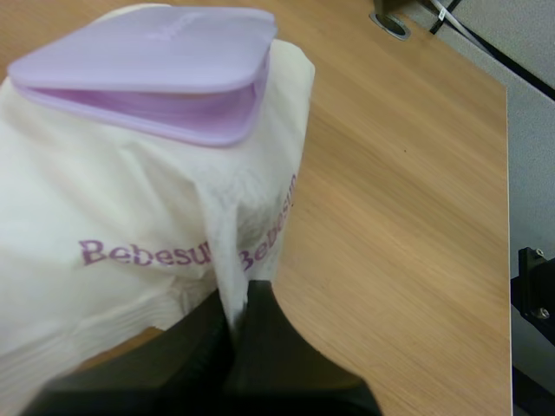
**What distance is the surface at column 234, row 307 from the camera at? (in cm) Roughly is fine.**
10cm

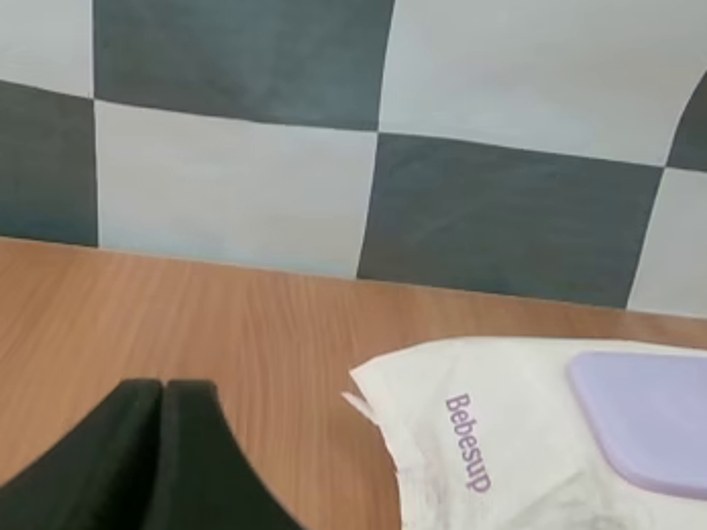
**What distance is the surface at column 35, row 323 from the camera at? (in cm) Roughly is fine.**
40cm

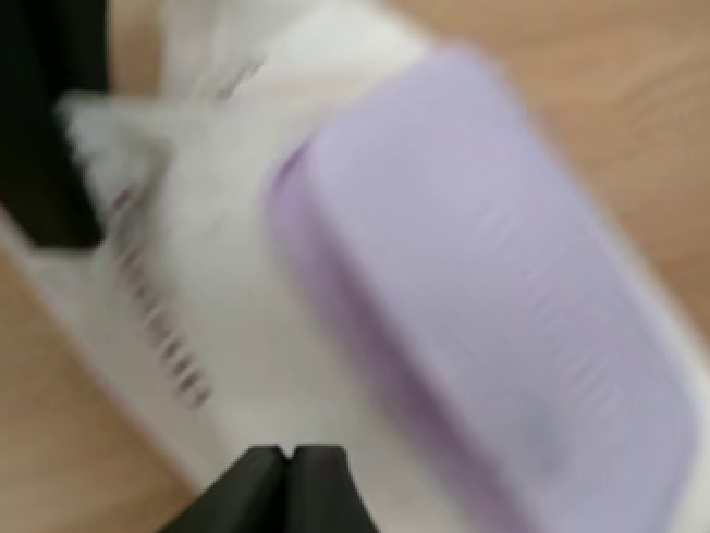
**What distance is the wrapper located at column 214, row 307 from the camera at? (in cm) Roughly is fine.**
18cm

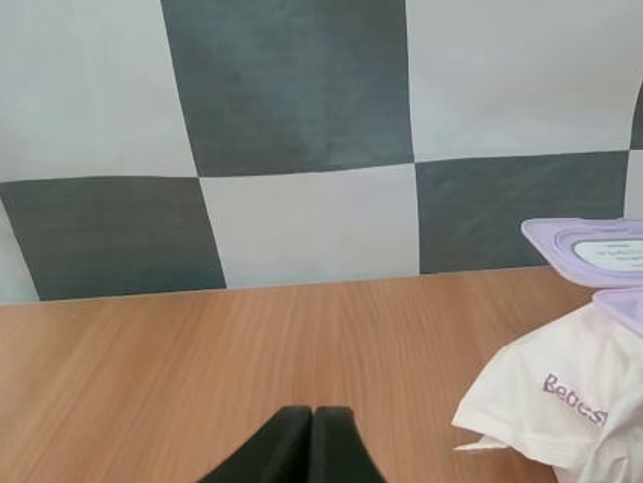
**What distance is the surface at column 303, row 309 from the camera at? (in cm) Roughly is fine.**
44cm

